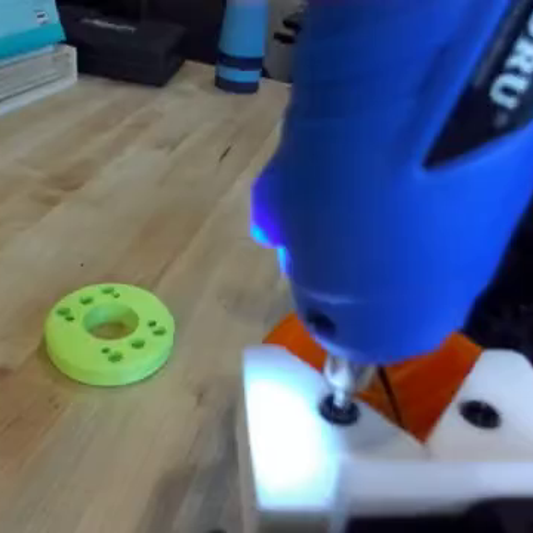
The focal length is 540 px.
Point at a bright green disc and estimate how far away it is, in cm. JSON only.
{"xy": [110, 323], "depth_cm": 39.6}
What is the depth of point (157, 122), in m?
0.72
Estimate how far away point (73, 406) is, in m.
0.34
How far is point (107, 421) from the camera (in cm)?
33.4
